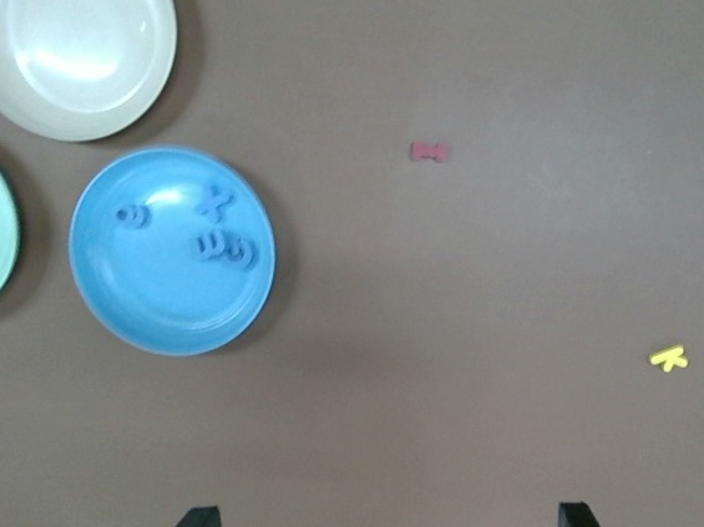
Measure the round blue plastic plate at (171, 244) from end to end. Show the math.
Real size ~ 19.8 cm
Edge pixels: (172, 148), (172, 355)
Apparent size = 355 - 148 = 207 px
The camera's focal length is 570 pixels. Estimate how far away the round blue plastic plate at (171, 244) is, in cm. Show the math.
Distance from the camera = focal length * real size / apparent size = 570 * 19.8 / 207 = 54.5 cm
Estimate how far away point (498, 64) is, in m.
0.532
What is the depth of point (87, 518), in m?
0.617
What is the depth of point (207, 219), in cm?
55.5
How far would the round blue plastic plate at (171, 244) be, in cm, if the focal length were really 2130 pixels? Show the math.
Distance from the camera = focal length * real size / apparent size = 2130 * 19.8 / 207 = 203.7 cm
